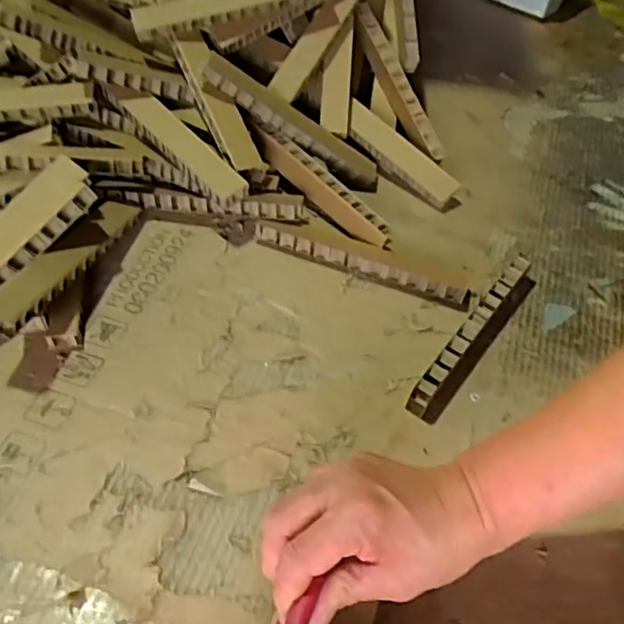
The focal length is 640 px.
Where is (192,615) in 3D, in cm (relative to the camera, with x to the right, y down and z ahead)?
(-7.4, 18.7, 39.2)

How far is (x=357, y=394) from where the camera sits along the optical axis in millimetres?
509

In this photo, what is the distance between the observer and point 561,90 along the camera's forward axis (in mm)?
836

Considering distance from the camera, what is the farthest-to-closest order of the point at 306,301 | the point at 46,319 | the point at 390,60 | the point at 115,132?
the point at 390,60
the point at 115,132
the point at 306,301
the point at 46,319

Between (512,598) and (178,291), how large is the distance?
13.89 inches

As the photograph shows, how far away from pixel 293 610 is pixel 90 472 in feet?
0.61

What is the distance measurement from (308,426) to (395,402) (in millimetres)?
75

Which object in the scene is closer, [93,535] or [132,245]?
[93,535]

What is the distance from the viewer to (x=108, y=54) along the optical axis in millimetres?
597

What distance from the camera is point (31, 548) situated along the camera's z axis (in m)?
0.41

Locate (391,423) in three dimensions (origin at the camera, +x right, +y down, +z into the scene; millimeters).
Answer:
(62, 87, 496)

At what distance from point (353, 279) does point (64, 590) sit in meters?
0.34

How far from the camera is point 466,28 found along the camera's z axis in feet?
3.05

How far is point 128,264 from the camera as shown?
57.4 cm

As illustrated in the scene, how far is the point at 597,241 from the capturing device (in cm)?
65.8

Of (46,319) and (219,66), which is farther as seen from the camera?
(219,66)

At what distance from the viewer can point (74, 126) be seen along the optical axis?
60.7cm

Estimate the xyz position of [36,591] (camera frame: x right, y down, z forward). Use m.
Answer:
(-0.170, 0.172, 0.392)

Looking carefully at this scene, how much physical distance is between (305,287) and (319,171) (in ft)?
0.39

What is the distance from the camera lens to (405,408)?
50.5 centimetres

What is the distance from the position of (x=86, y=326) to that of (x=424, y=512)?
0.32 metres

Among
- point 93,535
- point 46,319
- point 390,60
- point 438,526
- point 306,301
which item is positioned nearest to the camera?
point 438,526

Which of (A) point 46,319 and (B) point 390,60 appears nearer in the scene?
(A) point 46,319
